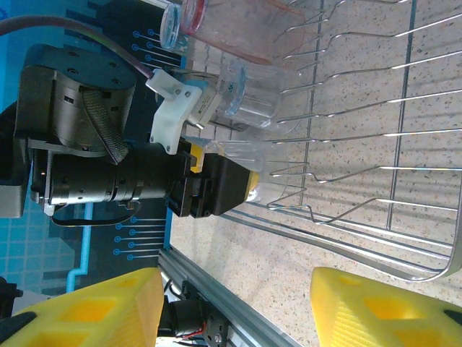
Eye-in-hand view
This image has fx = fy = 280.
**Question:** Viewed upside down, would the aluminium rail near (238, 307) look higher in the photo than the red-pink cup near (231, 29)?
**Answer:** Yes

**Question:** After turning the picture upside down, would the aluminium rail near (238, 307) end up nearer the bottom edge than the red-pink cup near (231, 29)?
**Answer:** No

